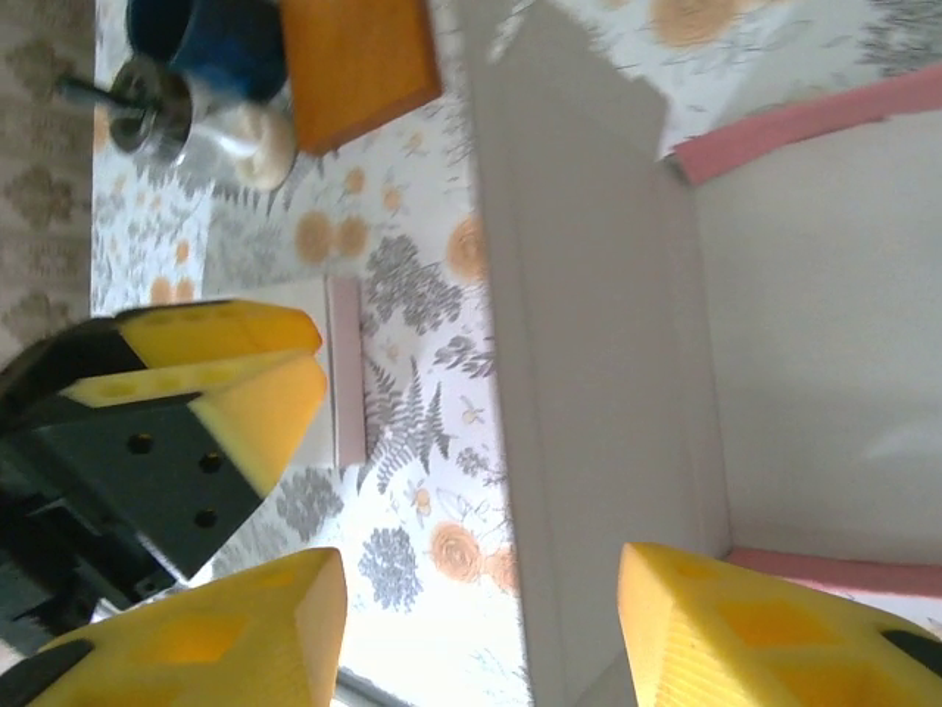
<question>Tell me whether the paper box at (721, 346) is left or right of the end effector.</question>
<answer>The answer is right.</answer>
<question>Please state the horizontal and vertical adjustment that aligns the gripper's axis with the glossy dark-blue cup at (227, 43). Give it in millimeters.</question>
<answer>Move 169 mm to the left and 99 mm up.</answer>
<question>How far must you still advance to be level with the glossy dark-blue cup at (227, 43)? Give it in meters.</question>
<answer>0.38 m from the fingertips.</answer>
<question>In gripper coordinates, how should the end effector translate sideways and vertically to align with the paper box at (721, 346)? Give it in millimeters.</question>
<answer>The sideways and vertical offset from the gripper's axis to the paper box at (721, 346) is 122 mm to the right and 45 mm down.</answer>
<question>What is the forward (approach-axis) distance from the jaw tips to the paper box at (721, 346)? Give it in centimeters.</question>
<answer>Approximately 19 cm.</answer>
